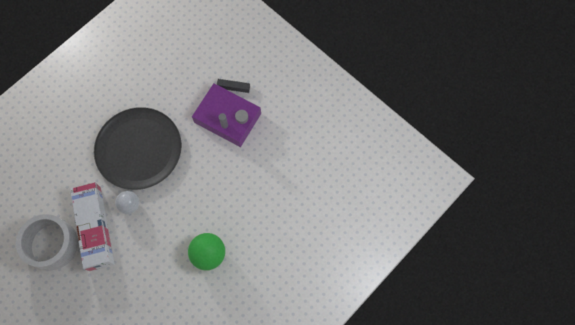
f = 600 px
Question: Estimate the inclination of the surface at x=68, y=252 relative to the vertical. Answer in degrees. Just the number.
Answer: 1

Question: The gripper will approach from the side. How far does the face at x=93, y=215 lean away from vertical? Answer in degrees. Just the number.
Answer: 90

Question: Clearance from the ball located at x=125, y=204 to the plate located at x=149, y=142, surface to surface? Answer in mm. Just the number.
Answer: 7

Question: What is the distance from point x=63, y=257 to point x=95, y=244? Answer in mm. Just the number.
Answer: 59

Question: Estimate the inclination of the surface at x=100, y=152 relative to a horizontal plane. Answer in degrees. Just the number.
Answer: 23

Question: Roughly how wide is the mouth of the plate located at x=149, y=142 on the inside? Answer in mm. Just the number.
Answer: 165

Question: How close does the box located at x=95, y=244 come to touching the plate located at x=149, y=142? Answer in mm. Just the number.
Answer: 17

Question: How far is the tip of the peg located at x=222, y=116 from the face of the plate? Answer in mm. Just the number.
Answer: 42

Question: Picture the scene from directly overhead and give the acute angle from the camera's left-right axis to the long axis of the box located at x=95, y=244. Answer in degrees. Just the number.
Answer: 75

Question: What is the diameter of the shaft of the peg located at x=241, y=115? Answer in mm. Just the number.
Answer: 24

